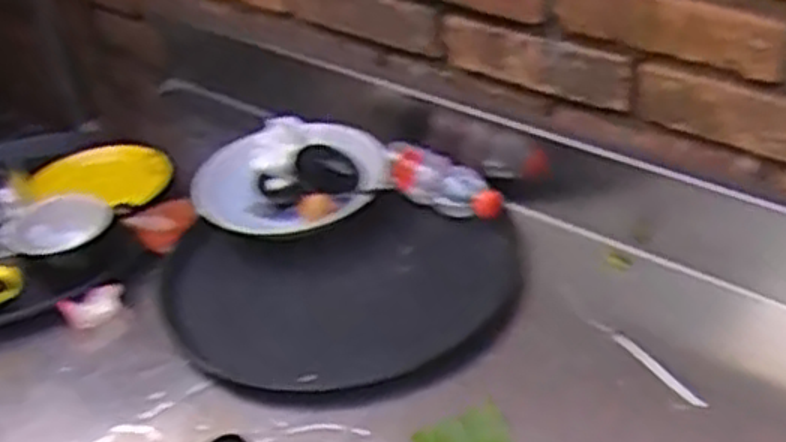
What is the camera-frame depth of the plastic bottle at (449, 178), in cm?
93.3
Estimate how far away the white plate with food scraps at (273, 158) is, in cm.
94.3
